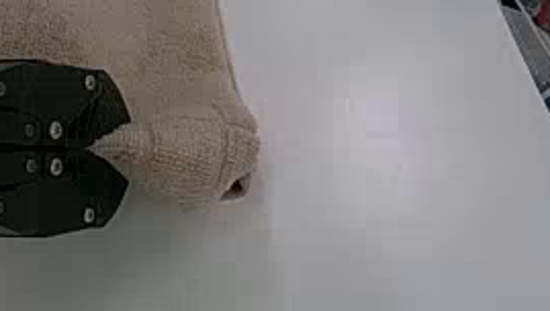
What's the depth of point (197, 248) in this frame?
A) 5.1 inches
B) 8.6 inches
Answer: B
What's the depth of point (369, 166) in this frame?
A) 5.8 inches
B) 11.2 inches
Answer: B
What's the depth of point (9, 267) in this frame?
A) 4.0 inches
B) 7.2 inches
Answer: B
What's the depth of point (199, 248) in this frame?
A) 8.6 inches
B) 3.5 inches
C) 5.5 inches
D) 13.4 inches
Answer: A
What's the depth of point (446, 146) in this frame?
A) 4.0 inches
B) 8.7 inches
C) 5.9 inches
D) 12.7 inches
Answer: D
